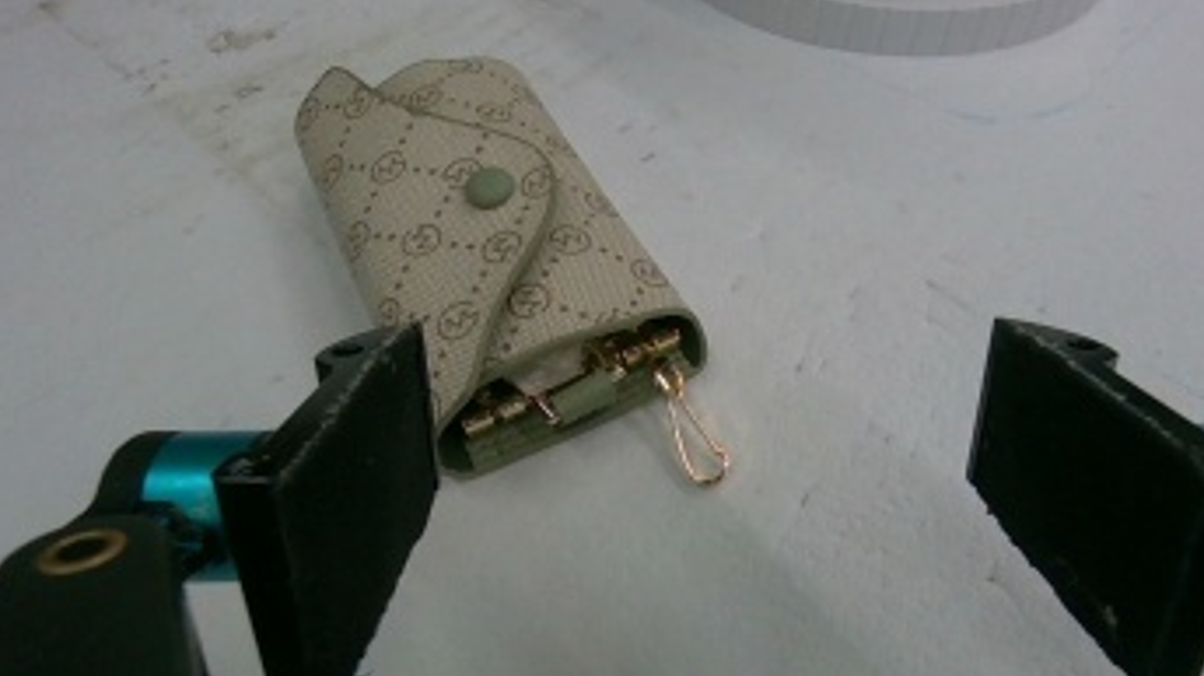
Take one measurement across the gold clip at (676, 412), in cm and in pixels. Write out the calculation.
True size ≈ 2.6 cm
Edges: (655, 375), (717, 481)
Size in pixels = √((717 − 655)² + (481 − 375)²) = 123 px
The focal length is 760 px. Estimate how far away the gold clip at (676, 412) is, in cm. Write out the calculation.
Depth = focal length × true size ÷ size in pixels = 760 × 2.6 ÷ 123 = 16.1 cm
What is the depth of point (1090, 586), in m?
0.087
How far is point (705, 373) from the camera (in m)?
0.170
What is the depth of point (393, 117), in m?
0.169
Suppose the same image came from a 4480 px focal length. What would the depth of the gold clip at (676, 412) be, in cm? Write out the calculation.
Depth = focal length × true size ÷ size in pixels = 4480 × 2.6 ÷ 123 = 94.7 cm
